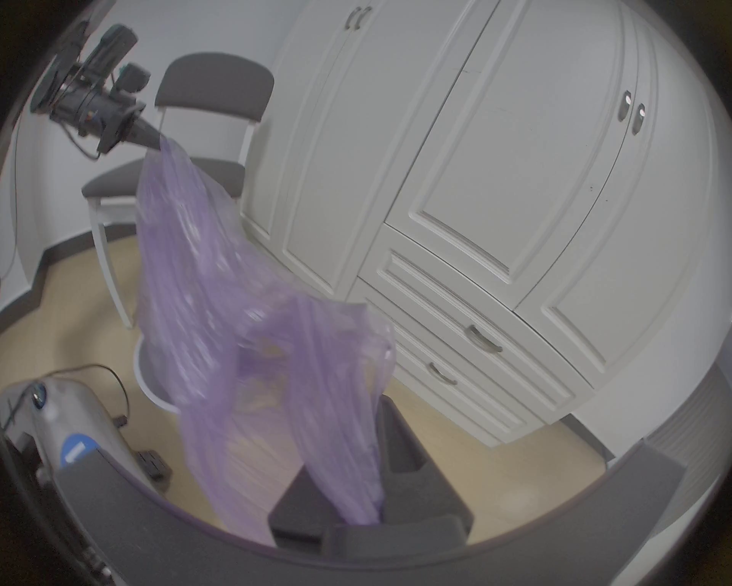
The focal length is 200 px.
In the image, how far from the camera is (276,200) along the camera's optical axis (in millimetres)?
695

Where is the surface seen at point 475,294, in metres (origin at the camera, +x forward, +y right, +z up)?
(0.439, 0.266, -0.002)

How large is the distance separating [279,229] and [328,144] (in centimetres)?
38.6

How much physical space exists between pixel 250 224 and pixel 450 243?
884 mm

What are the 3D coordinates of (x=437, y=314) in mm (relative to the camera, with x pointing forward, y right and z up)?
(511, 193, -56)

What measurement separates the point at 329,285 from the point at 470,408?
0.637 metres

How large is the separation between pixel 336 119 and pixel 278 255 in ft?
1.815

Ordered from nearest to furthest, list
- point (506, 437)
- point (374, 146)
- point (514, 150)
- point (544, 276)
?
1. point (514, 150)
2. point (544, 276)
3. point (374, 146)
4. point (506, 437)

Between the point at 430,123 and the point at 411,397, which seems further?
the point at 411,397

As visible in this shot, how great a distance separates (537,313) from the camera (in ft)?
1.235

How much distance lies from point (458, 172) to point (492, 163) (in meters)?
0.078

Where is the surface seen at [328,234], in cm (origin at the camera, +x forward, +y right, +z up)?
(61.8, -12.2, 19.2)

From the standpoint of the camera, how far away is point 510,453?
0.564 m

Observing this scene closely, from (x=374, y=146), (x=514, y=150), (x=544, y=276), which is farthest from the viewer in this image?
(x=374, y=146)

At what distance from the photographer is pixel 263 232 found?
802 millimetres

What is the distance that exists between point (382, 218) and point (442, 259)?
0.623ft

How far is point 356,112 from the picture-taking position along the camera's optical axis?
1.407 feet

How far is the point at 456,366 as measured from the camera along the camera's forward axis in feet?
1.743

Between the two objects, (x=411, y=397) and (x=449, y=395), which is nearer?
(x=449, y=395)

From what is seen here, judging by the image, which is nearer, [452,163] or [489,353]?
[452,163]

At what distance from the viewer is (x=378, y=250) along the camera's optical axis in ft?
1.776

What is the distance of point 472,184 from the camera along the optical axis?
1.211 ft

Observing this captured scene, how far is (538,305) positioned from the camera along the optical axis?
1.216 ft
